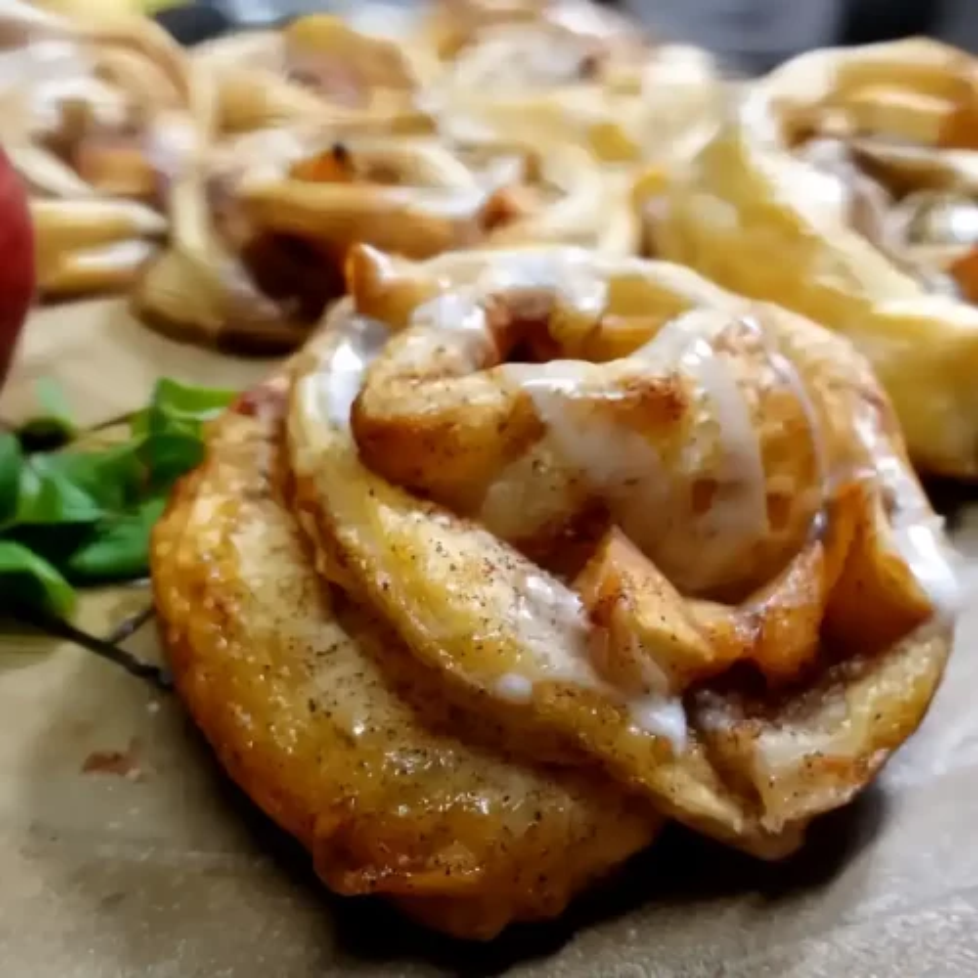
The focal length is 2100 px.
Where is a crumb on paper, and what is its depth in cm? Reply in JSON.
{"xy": [116, 763], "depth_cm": 24.1}
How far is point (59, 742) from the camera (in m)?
0.244
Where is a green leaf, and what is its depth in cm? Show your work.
Location: (178, 409)
Edge pixels: (130, 423), (235, 394)
Apparent span = √((235 - 130)² + (423 - 394)²) = 109 px
True span ≈ 1.5 cm
Depth = focal length · true span / apparent span = 2100 · 1.5 / 109 = 28.9 cm
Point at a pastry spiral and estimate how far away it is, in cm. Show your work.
Location: (558, 570)
Edge pixels: (159, 587), (945, 552)
Apparent span = √((945 - 159)² + (587 - 552)²) = 787 px
True span ≈ 8.6 cm
Depth = focal length · true span / apparent span = 2100 · 8.6 / 787 = 22.9 cm
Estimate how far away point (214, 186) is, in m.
0.367
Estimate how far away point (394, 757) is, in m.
0.219
